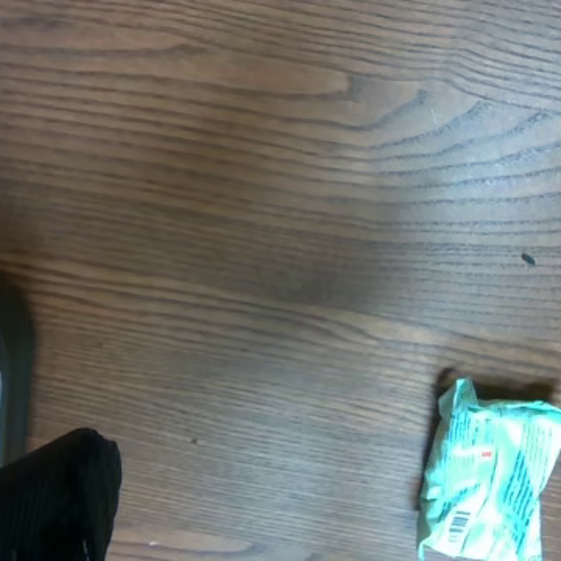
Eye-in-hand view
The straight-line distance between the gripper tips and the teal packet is 19.6cm.
